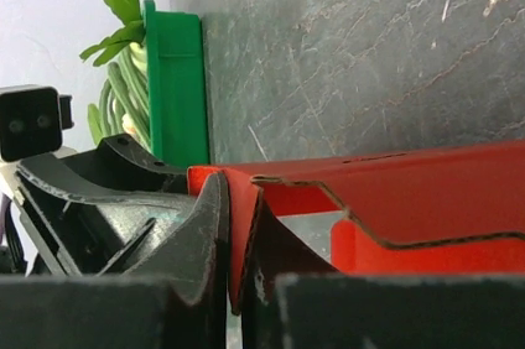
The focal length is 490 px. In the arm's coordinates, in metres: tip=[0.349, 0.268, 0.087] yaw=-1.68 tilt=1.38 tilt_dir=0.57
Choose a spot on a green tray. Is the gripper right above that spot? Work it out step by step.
Green tray: pixel (175, 48)
Where the gripper would land: (447, 176)
Error right in the picture ~ -0.368 m
Error up in the picture ~ 0.097 m
Picture right, in the arm's axes = (cos(yaw), sin(yaw)) = (cos(-1.68), sin(-1.68)) = (-0.109, -0.994)
Picture up, in the arm's axes = (-sin(yaw), cos(yaw)) = (0.994, -0.109)
Move = error right * picture right + error up * picture up = -0.368 * (-0.109, -0.994) + 0.097 * (0.994, -0.109) = (0.137, 0.355) m
Target = tip + move = (0.349, 0.268) + (0.137, 0.355) = (0.486, 0.623) m
Distance to move = sqrt(0.137**2 + 0.355**2) = 0.381 m
Lined up (within 0.02 m)? 0.381 >= 0.02, so no
